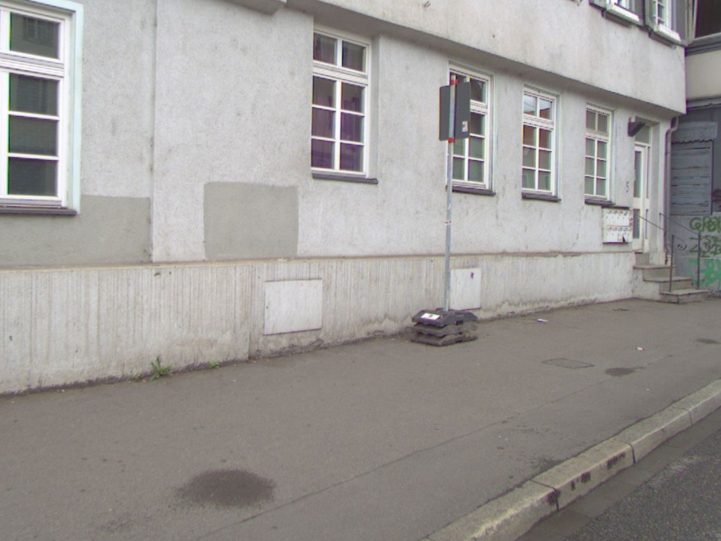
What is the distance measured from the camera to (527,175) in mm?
10765

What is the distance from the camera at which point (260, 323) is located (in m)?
6.67

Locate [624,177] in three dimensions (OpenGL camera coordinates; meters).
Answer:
(4.76, 1.66, -13.15)

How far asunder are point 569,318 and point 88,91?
753 centimetres

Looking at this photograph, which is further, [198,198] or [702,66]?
[702,66]

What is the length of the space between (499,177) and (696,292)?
17.7 feet

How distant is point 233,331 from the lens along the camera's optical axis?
20.8ft

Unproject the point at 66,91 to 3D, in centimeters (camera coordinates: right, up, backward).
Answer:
(-244, 143, -524)

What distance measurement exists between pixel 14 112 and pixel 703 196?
46.4 ft

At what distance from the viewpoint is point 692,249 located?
15.4 metres

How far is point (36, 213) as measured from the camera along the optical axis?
5032 mm

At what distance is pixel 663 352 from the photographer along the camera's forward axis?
7.99 meters

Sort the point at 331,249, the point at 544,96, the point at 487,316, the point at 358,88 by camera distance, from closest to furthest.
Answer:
the point at 331,249 < the point at 358,88 < the point at 487,316 < the point at 544,96

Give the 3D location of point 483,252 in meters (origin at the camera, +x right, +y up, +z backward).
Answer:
(1.67, 0.25, -9.70)

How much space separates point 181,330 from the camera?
591 cm

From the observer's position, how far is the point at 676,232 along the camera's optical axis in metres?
15.6

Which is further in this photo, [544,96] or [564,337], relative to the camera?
[544,96]

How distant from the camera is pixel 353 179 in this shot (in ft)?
25.4

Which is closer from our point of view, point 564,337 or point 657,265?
point 564,337

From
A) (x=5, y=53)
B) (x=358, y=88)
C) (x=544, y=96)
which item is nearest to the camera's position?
(x=5, y=53)

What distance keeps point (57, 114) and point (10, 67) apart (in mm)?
503

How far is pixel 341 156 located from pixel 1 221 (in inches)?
158

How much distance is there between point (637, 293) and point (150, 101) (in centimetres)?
1061
